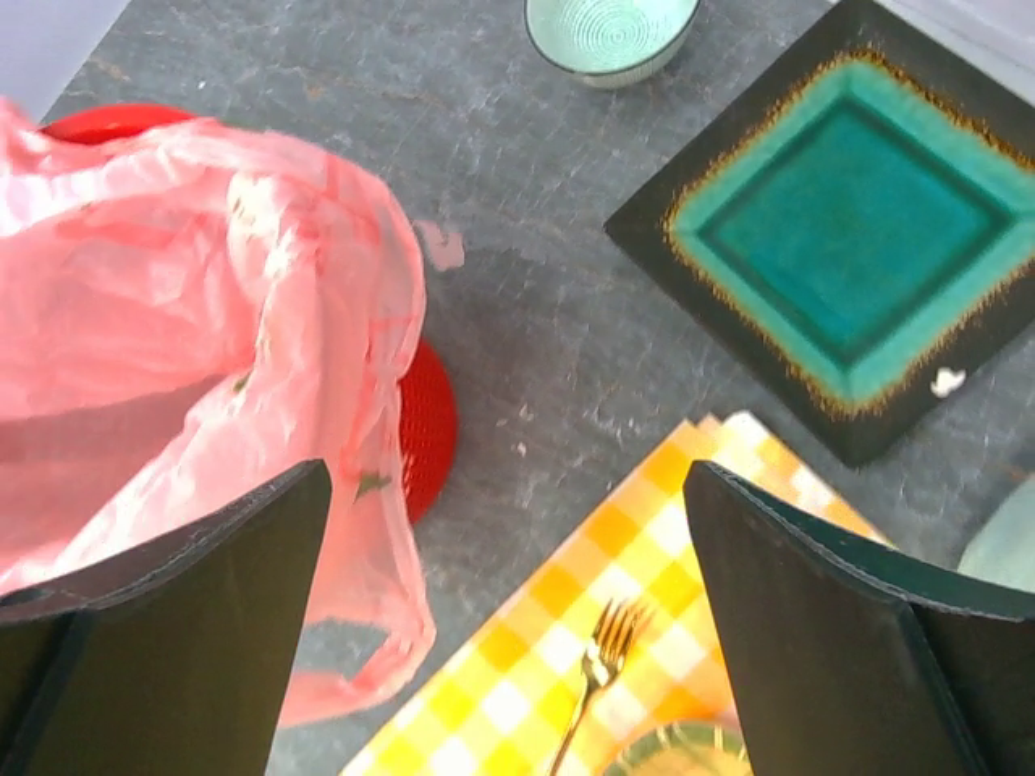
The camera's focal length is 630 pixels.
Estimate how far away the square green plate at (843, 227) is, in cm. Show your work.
Actual size ≈ 20.7 cm
Edges: (736, 353), (1002, 88)
Size in the image = √((1002 − 736)² + (353 − 88)²) = 375 px
Distance = focal length × actual size ÷ size in the image = 630 × 20.7 ÷ 375 = 34.8 cm
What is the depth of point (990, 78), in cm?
35.4
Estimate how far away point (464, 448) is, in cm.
43.9
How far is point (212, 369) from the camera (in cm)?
30.8
